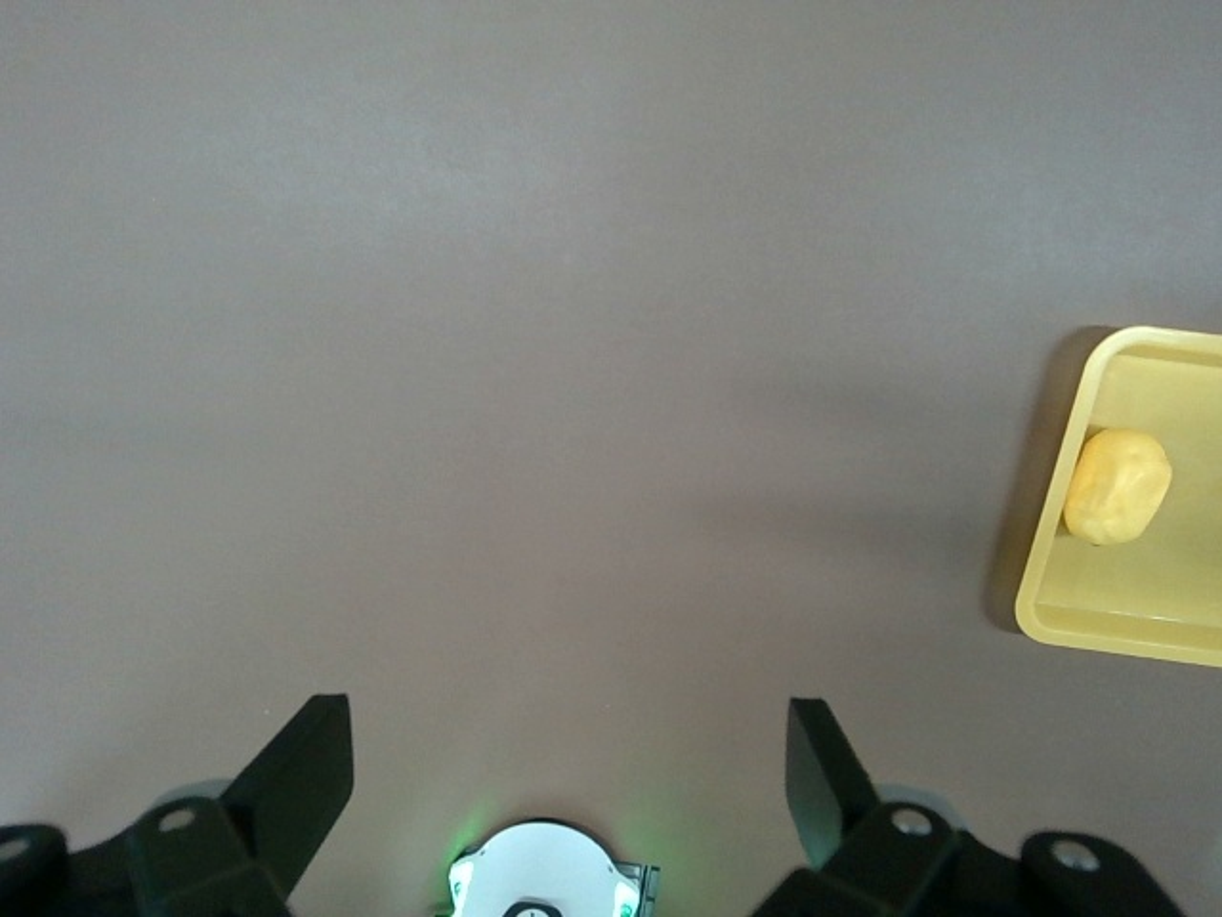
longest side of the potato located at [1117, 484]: 89 mm
